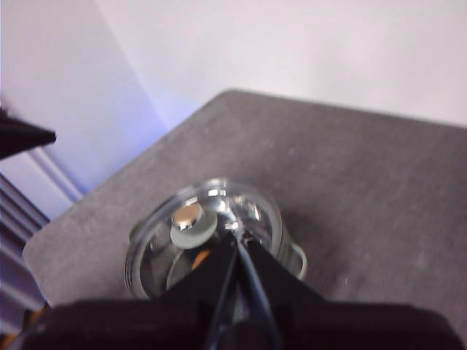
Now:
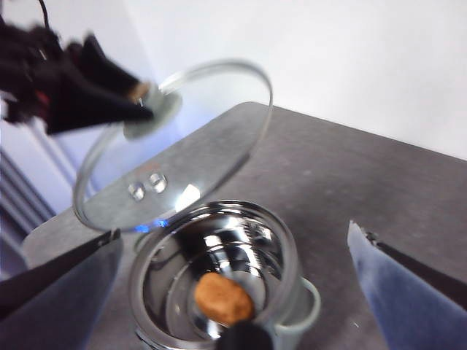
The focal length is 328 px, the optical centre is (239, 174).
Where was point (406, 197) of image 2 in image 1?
[386, 163]
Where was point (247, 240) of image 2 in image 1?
[237, 221]
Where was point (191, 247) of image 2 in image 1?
hidden
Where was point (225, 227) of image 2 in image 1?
[215, 211]
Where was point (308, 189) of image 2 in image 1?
[293, 167]
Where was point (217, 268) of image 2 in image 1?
hidden
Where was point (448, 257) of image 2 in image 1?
[428, 212]
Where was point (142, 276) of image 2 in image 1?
[140, 261]
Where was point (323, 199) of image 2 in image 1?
[308, 174]
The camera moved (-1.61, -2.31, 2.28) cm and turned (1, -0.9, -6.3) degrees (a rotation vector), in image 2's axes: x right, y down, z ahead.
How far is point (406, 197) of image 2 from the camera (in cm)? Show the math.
Match in image 1: (386, 163)
Lens distortion: small
With the camera's turn undone = (386, 163) rotated by (-1, 0.9, 6.3) degrees = (392, 185)
Parallax in x = 392 − 406 = -14 px
Pixels from centre = 392 − 239 = 153 px
Depth = (focal length × move right − pixels from centre × move ahead) / parallax = (328 × (-1.61) − 153 × 2.28) / (-14) = (-528.08 − 348.84) / (-14) = -876.92 / (-14) = 62.6 cm
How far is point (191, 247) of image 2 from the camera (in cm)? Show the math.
Match in image 1: hidden, so can't triangulate
Depth by eye ≈ 54.7 cm
